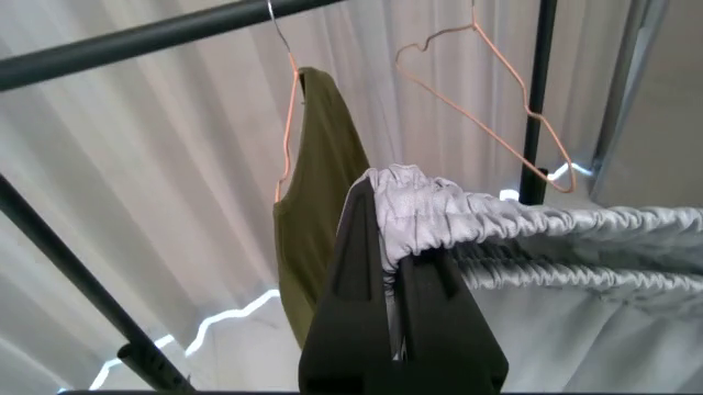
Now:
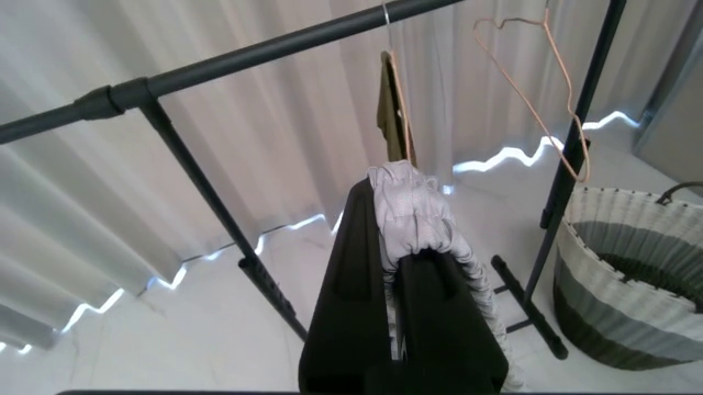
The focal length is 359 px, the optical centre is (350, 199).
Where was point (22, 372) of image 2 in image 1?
out of view
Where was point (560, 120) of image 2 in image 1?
[515, 171]
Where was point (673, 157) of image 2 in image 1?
[631, 198]
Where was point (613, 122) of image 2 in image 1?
[566, 171]
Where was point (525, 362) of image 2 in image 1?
out of view
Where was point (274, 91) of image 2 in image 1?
[206, 152]
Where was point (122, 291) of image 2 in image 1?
out of view
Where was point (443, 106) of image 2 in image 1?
[394, 161]
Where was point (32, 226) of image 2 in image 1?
out of view
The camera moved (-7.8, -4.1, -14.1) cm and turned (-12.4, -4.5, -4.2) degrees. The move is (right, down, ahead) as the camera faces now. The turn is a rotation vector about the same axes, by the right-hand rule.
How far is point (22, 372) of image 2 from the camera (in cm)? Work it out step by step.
Same point in image 1: out of view, so can't triangulate
Depth by eye ≈ 143.7 cm
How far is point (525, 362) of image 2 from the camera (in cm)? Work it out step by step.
Same point in image 1: out of view, so can't triangulate
Depth by eye ≈ 111.8 cm
